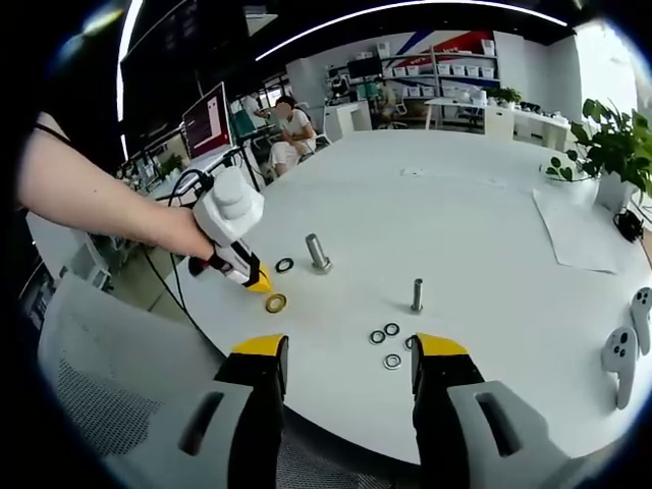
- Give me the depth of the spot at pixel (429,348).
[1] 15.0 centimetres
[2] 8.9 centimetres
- 2
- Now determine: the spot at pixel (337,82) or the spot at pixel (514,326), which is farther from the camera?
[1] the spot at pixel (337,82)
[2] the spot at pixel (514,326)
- 1
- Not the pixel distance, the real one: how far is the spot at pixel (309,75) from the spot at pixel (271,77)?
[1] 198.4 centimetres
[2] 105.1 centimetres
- 2
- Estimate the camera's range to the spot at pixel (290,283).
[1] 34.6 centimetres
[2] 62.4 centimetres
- 1
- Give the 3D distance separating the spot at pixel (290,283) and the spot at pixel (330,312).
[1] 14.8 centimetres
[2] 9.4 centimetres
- 2
